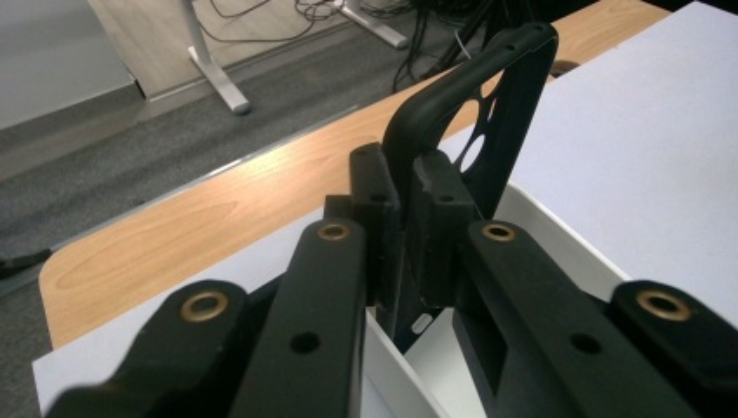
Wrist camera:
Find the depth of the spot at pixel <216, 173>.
Approximately 120.6 cm.

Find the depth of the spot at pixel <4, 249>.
Approximately 102.4 cm.

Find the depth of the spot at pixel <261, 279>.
Approximately 25.0 cm.

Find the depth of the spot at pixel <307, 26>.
Approximately 181.4 cm.

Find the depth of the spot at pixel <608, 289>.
Approximately 15.7 cm.

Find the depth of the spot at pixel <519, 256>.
Approximately 7.3 cm.

